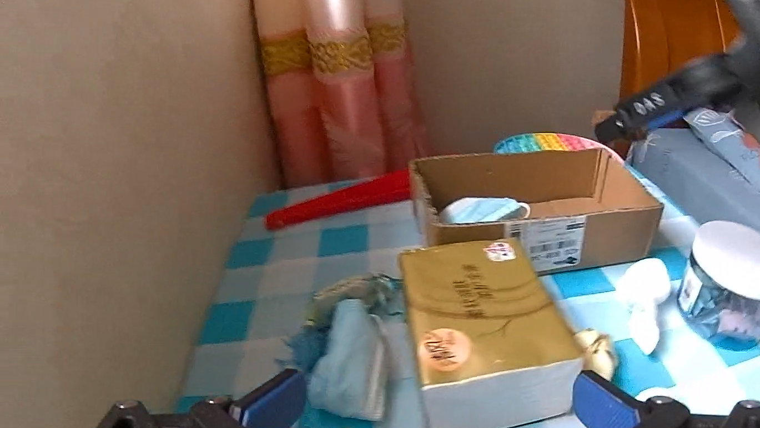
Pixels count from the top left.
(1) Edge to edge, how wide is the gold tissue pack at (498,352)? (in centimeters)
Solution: 9.2
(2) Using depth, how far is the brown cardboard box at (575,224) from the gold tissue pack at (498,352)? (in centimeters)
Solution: 16.7
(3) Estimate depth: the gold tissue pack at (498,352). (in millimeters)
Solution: 229
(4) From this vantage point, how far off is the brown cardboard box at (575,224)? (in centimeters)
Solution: 34.3
